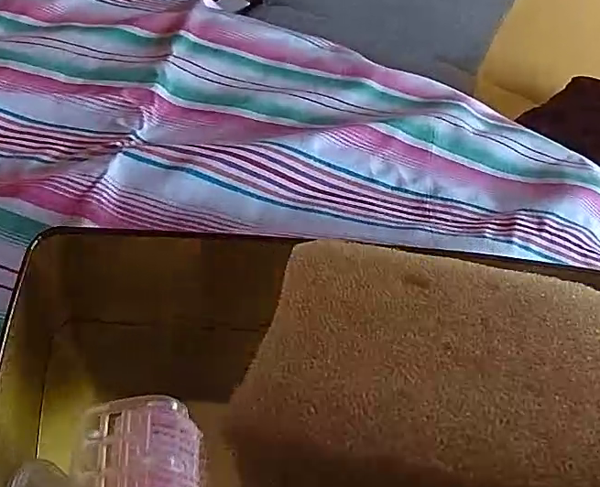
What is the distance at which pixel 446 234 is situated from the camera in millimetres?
281

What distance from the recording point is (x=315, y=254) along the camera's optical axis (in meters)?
0.12

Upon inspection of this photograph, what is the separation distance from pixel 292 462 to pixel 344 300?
3.7 centimetres

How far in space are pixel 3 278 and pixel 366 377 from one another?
7.32 inches

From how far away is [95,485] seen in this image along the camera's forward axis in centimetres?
14.3

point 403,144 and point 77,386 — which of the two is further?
point 403,144

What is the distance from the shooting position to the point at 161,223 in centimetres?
24.6

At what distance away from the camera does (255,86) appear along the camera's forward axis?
0.34 meters

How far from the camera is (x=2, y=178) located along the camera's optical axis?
0.812ft

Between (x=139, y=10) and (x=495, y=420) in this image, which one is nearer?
(x=495, y=420)

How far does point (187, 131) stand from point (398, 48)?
25.53 inches

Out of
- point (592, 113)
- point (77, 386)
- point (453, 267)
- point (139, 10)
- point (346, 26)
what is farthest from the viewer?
point (346, 26)

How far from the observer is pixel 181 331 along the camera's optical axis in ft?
0.69

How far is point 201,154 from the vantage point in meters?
0.27

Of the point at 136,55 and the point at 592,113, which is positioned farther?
the point at 592,113

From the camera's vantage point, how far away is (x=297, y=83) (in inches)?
13.63

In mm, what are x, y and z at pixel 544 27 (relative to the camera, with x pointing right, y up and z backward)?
(363, 354, -784)

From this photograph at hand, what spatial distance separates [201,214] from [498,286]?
6.90 inches

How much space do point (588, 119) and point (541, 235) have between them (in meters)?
0.34

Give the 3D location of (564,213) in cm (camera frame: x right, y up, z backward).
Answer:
(15.6, 2.0, -30.9)

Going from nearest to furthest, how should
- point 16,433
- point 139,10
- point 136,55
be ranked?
point 16,433 → point 136,55 → point 139,10

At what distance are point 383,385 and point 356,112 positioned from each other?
0.28 meters

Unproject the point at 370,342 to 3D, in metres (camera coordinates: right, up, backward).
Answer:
(0.011, -0.016, -0.089)
